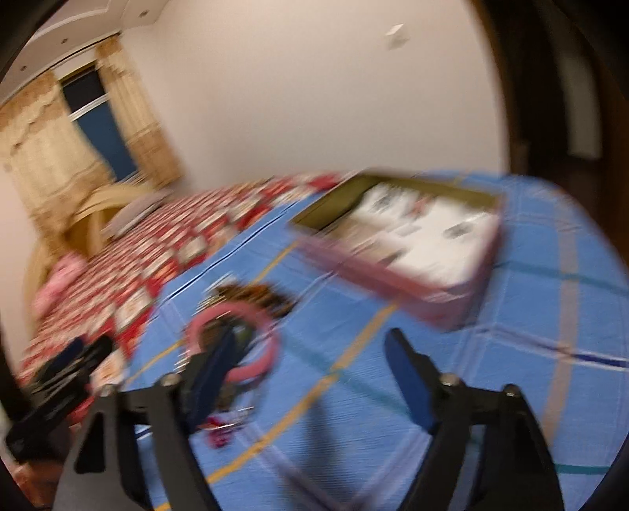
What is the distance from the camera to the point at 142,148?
1540 millimetres

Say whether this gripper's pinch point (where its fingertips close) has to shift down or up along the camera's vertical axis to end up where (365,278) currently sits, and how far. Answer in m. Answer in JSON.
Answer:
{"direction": "up", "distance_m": 0.028}

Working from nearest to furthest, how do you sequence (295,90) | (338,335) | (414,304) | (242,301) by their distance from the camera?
1. (414,304)
2. (338,335)
3. (242,301)
4. (295,90)

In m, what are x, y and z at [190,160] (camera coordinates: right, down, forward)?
(-1.140, -1.054, 1.971)

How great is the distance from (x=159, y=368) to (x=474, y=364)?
29.2 centimetres

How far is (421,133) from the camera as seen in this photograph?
1.00 meters

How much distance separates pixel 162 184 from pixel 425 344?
2.26 m

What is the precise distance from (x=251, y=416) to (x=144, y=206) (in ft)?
6.28

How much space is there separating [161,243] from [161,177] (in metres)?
1.52

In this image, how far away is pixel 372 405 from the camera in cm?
13.3

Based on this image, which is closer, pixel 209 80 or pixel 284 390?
pixel 284 390

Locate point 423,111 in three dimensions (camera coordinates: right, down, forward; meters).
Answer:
(0.576, -0.783, 0.909)

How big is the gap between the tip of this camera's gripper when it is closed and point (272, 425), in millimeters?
79

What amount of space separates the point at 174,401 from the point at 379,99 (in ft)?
4.53

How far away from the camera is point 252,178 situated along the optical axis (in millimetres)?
2033

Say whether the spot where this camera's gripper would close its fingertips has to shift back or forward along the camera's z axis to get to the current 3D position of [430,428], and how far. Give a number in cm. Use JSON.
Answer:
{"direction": "back", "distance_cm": 7.3}

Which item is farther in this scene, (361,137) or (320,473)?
(361,137)

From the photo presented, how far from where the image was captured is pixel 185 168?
77.56 inches

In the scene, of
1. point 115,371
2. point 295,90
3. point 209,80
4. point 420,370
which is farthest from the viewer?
point 209,80

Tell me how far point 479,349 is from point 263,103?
1.80 meters

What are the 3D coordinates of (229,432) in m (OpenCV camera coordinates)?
(-0.059, 0.123, 0.144)

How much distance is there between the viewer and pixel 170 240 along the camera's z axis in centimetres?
65.0

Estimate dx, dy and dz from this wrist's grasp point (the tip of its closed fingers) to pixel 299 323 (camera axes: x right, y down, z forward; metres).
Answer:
(-0.009, 0.013, 0.087)

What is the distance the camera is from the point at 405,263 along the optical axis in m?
0.22

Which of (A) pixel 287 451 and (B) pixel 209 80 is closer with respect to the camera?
(A) pixel 287 451

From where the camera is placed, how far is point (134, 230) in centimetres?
134.8

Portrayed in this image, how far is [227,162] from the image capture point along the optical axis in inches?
81.51
